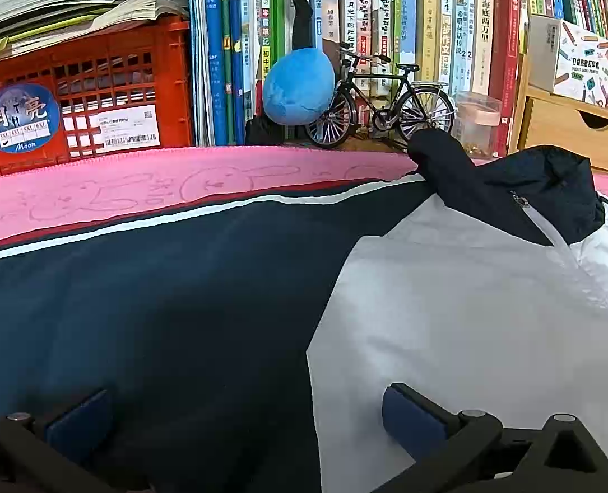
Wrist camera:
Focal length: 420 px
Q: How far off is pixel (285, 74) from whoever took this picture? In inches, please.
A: 13.9 inches
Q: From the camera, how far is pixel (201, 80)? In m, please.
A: 0.360 meters
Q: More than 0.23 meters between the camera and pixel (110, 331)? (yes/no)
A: no
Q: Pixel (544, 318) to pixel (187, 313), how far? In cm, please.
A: 16.8 centimeters
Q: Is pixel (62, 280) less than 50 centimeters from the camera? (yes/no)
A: yes
